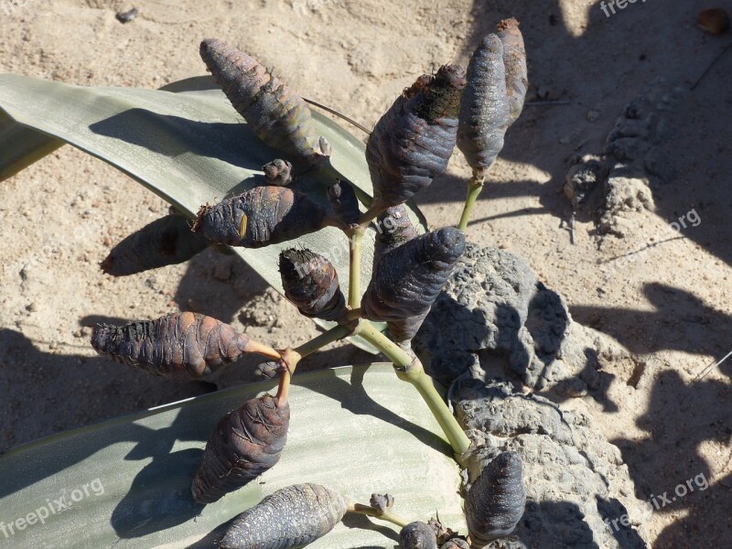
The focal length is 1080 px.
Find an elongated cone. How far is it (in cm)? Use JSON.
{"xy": [176, 344], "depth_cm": 37.5}
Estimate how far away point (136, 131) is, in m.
0.481
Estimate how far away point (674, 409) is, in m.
0.588
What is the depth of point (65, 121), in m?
0.469
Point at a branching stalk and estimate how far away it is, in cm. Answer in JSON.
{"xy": [419, 383], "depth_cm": 46.1}
